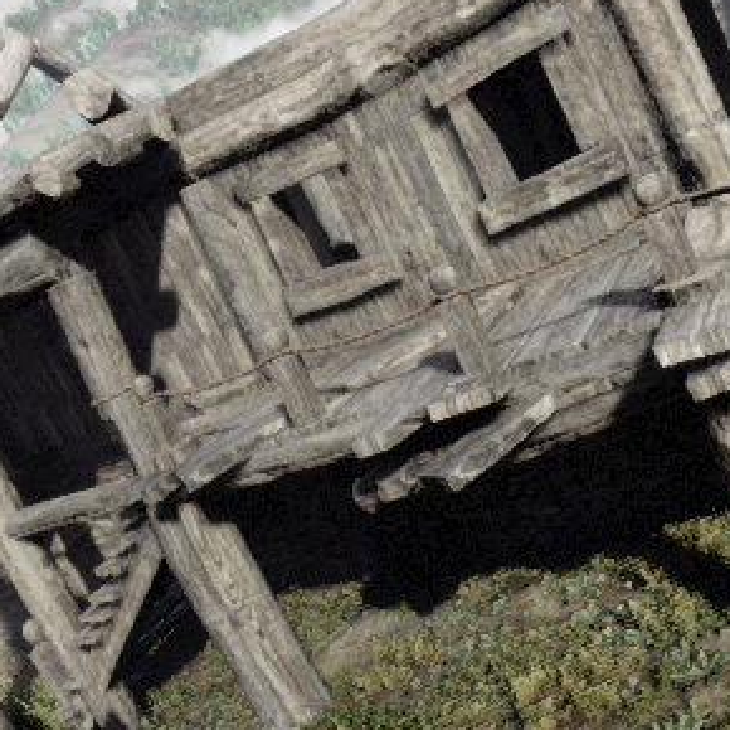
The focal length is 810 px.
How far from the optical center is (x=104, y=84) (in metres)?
8.34

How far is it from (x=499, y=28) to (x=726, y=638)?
5340 millimetres

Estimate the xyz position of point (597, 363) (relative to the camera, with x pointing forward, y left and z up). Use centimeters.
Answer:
(515, -153, -1)

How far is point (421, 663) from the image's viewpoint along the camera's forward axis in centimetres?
739

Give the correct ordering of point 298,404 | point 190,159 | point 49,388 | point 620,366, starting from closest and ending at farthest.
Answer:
point 620,366, point 298,404, point 190,159, point 49,388

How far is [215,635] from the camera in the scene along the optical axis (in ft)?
24.4

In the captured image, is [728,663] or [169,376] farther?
[169,376]

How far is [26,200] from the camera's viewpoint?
22.4 feet

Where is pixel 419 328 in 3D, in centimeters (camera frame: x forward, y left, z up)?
(748, -53, 30)

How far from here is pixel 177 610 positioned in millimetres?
10661

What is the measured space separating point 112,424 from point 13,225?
181 centimetres

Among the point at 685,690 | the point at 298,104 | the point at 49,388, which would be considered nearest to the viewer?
the point at 685,690

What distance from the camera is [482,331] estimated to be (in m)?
5.66

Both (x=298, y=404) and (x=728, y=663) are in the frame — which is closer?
(x=728, y=663)

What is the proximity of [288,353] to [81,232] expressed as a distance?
4380 millimetres

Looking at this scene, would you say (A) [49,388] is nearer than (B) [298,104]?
No

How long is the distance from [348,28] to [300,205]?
1122 cm

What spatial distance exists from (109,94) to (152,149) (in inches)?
23.8

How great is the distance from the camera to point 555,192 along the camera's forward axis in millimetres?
7162

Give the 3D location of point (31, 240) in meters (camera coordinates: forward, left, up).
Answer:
(7.17, 2.74, 0.99)

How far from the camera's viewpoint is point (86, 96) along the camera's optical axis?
834cm

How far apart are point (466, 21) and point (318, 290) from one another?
115 inches

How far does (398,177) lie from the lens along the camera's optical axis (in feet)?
26.0
